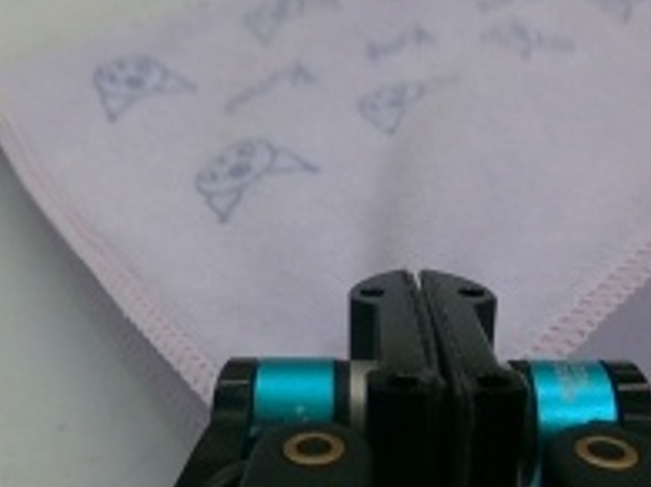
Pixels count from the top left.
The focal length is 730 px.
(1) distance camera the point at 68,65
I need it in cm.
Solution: 22.2 cm
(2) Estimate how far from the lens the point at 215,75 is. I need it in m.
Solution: 0.228 m
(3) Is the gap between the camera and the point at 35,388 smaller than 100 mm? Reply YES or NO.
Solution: NO
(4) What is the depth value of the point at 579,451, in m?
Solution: 0.071 m
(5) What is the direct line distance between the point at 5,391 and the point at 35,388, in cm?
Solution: 0.7 cm
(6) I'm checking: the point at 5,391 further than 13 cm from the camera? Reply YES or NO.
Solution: YES
